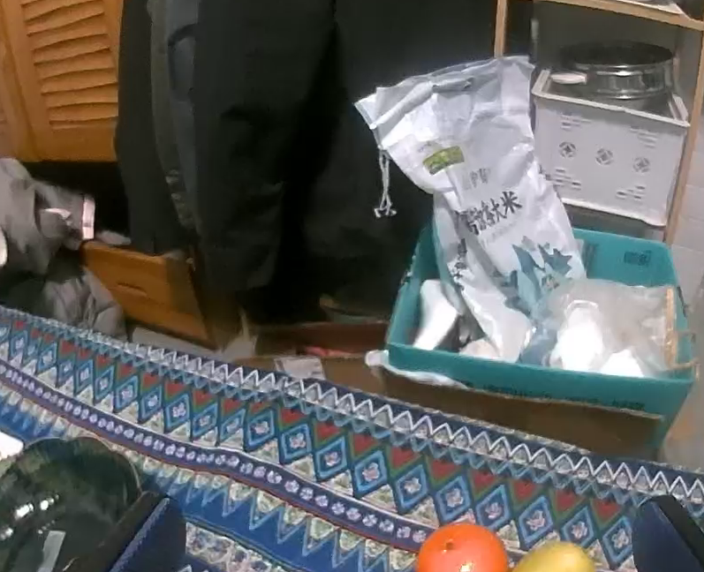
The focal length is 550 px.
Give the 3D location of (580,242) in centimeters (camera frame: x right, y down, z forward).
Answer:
(31.9, -6.7, 72.1)

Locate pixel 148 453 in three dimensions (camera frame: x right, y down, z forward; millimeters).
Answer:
(-202, 158, 491)

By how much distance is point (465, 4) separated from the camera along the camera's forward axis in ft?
2.18

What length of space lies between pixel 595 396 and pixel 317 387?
301 mm

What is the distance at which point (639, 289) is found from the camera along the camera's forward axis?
1.662 feet

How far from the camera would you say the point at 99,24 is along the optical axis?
0.75 metres

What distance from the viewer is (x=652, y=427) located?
0.55 metres

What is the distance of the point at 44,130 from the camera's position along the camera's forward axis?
94.8 centimetres

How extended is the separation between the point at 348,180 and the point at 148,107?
1.009ft

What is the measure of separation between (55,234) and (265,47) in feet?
2.17

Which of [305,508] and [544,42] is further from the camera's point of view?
[544,42]

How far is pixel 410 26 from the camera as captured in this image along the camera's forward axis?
2.031ft

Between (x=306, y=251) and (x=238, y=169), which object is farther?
(x=306, y=251)

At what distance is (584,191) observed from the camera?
2.416 ft

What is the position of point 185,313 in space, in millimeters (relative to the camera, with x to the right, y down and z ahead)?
(-337, 51, 1071)

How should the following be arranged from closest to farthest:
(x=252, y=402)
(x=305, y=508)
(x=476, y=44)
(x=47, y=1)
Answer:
(x=305, y=508) → (x=252, y=402) → (x=476, y=44) → (x=47, y=1)

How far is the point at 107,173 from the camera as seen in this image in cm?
113.8

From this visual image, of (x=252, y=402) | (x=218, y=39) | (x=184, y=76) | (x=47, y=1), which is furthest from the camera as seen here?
(x=47, y=1)

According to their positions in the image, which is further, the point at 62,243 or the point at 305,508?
the point at 62,243

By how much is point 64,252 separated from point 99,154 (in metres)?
0.28

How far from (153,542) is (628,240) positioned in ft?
2.49

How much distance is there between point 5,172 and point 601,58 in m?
1.10

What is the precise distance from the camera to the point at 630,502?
15.02 inches
